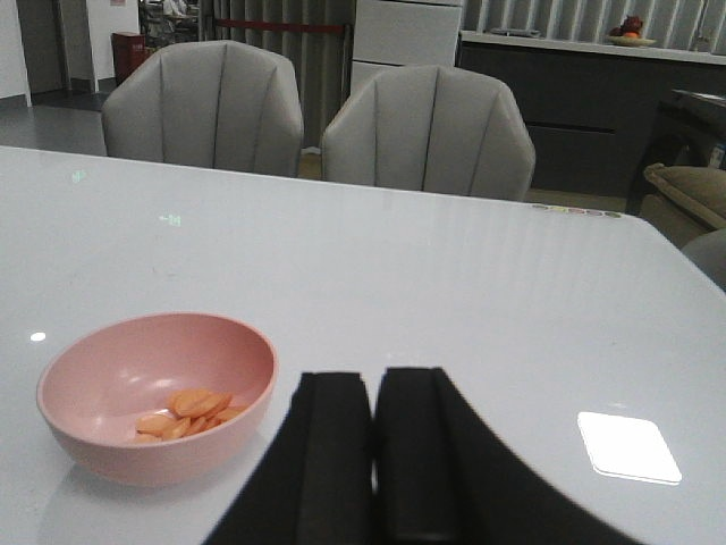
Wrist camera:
How far off is the point at (529, 501) from the point at (146, 122) (cm)? Just the number.
142.3
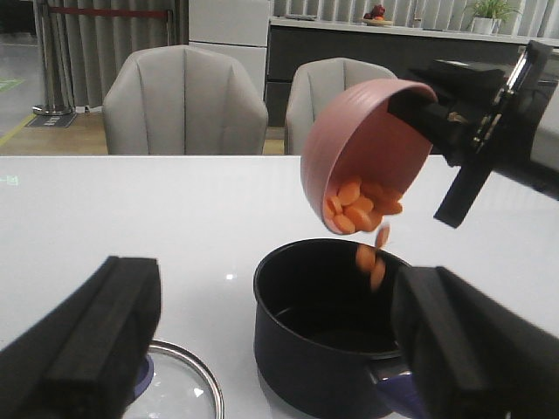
How far off is the point at (325, 188) from the point at (240, 400) (cm)? Just the number.
20.9
